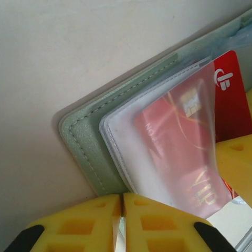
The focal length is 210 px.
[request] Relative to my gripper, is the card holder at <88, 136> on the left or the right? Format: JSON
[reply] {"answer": "left"}
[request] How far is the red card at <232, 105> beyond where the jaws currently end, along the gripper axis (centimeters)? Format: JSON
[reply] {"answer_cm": 2.5}
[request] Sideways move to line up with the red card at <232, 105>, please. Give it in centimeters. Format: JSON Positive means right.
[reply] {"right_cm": 5.5}
